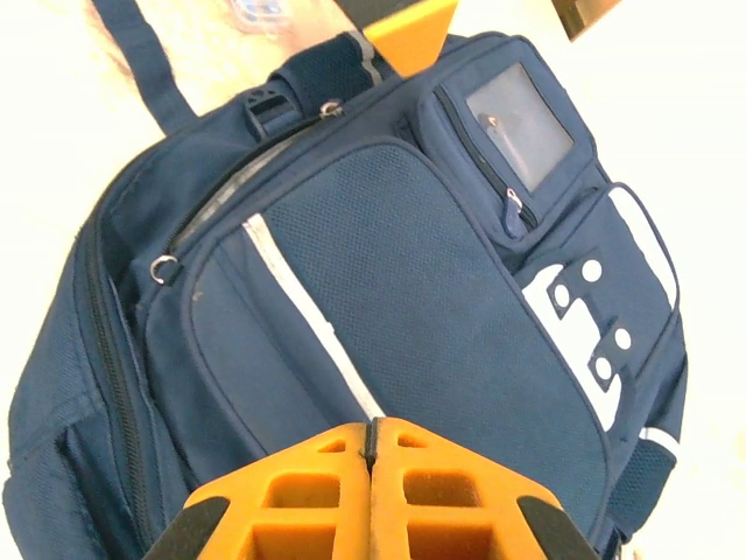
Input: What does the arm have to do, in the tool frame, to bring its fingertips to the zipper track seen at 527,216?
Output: 3.9 inches right, 1.0 inches down and 8.5 inches forward.
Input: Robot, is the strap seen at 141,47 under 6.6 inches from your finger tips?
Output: No.
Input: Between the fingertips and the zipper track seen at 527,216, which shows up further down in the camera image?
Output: The fingertips.
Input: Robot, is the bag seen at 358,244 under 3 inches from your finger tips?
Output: No.
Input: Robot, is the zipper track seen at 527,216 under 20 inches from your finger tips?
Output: Yes.
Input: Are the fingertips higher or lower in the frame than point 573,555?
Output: Higher.
